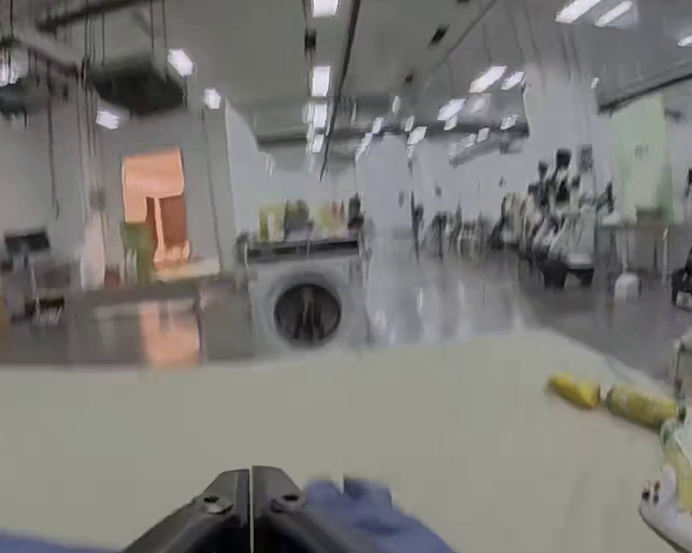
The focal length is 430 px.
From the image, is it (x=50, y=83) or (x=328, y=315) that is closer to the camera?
(x=328, y=315)

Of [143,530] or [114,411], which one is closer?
[143,530]

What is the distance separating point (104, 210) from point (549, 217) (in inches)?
270.47

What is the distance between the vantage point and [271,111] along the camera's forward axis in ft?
27.37

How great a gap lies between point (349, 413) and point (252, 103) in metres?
8.72

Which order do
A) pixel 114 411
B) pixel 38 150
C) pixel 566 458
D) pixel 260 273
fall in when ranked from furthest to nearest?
pixel 38 150, pixel 260 273, pixel 114 411, pixel 566 458

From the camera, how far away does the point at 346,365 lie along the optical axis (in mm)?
1052

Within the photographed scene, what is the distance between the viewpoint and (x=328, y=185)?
832.7 centimetres

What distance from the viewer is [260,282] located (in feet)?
6.98

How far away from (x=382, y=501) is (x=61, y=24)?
5.66m

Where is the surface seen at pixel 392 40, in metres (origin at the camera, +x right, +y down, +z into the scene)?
(1.169, -4.955, 8.216)

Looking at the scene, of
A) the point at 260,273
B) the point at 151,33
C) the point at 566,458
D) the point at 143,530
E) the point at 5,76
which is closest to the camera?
the point at 143,530

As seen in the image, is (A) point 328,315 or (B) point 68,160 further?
(B) point 68,160

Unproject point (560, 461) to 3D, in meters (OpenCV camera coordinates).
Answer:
(0.332, 0.267, 0.557)

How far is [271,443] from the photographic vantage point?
2.211 ft

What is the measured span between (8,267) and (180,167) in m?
3.26

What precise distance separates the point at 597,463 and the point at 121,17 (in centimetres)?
887.1

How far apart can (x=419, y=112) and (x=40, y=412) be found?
28.611 feet

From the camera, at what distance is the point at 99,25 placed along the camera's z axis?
224.93 inches

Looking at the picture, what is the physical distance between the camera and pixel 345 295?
2185mm

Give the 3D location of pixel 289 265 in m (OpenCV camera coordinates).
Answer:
(-0.281, -0.055, 2.128)

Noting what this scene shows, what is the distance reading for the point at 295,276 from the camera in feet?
7.02

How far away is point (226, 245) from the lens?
6.82m
